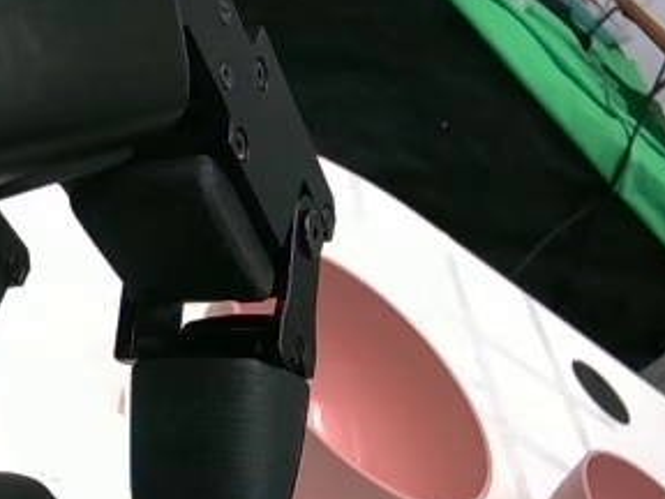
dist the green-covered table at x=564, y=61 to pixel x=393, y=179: 9.0 in.
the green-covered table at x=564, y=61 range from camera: 42.2 in.
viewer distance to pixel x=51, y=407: 10.9 in.
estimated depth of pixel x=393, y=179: 40.5 in.
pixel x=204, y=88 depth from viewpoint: 4.4 in.
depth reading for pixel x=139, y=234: 4.6 in.
